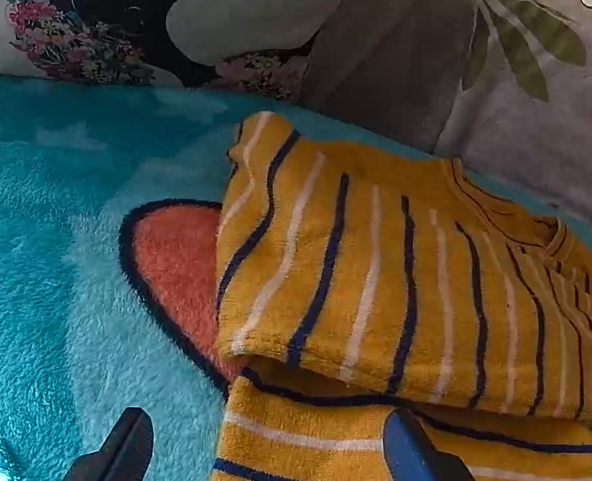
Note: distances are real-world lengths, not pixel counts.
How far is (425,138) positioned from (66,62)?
0.334m

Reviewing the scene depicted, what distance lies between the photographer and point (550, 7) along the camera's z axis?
24.4cm

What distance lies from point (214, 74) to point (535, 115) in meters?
0.274

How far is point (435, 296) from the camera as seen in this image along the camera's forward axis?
0.186 meters

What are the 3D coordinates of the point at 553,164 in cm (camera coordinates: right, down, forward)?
(24.9, -8.3, 33.9)

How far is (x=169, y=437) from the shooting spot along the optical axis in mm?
146

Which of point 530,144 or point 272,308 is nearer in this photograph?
point 272,308

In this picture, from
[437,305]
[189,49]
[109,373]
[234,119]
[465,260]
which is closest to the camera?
[109,373]

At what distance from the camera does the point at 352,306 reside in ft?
0.568

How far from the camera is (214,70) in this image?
0.985 feet

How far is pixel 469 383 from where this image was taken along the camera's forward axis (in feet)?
0.539

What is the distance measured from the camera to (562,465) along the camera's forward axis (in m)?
0.169

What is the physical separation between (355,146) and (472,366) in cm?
18.4

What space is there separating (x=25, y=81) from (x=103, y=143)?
0.456 ft

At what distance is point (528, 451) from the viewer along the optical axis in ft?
0.577

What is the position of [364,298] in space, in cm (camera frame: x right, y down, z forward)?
(3.0, 2.5, 17.7)

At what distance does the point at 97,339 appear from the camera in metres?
0.165

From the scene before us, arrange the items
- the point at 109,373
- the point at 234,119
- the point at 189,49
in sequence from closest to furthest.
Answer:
1. the point at 109,373
2. the point at 189,49
3. the point at 234,119

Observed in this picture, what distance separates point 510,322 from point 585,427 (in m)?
0.090

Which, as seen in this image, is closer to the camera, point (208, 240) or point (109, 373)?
point (109, 373)

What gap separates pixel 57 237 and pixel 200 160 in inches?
4.27

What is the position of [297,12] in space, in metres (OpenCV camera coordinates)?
(0.003, -0.163, 0.260)

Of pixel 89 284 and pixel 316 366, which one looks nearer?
pixel 316 366
